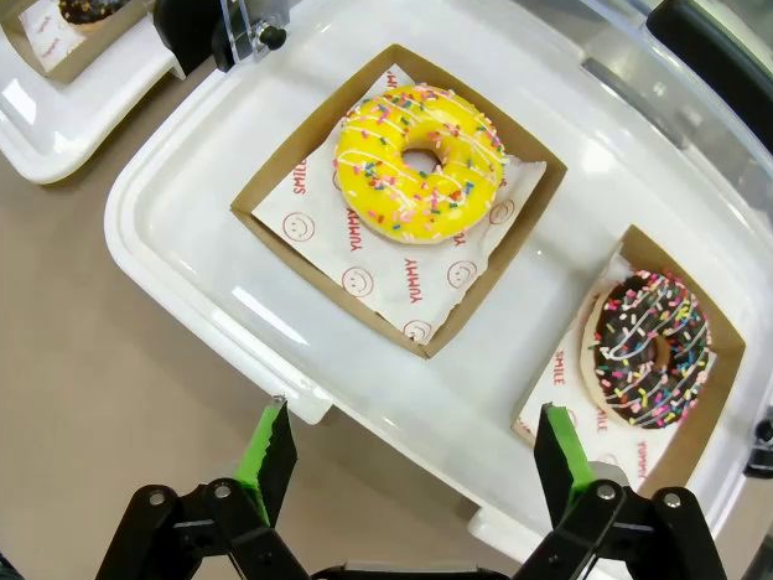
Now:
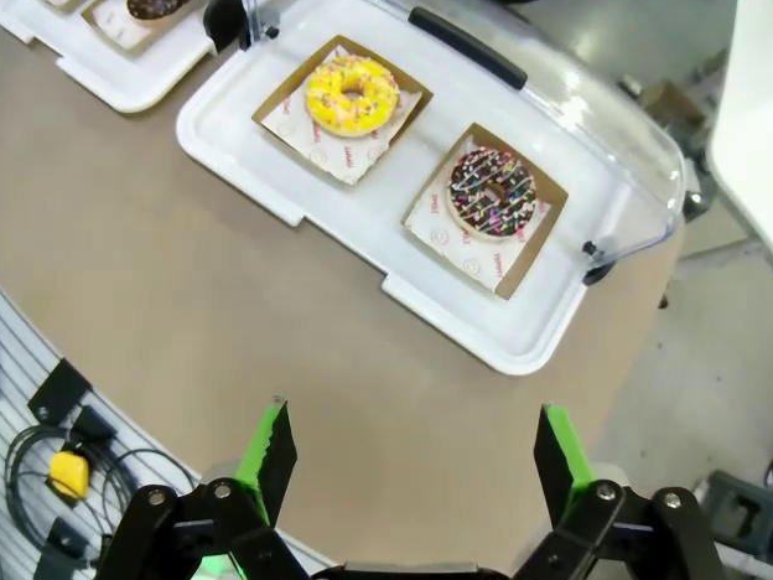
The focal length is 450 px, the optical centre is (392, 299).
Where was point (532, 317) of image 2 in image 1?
hidden
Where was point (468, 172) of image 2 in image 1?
[630, 326]
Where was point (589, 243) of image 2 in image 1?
[766, 424]
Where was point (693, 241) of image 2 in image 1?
hidden
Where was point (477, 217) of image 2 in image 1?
[636, 407]
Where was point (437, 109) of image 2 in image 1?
[563, 189]
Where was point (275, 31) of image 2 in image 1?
[279, 35]
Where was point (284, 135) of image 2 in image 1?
[294, 238]
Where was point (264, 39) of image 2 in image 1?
[259, 49]
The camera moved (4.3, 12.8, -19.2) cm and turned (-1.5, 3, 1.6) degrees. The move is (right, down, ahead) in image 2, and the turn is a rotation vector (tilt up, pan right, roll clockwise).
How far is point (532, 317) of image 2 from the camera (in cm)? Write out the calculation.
Match in image 1: hidden, so can't triangulate
Estimated depth ≈ 43.9 cm
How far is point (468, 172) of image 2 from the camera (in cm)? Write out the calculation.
Match in image 1: (630, 326)
Lens distortion: too large to triangulate
Estimated depth ≈ 41.9 cm
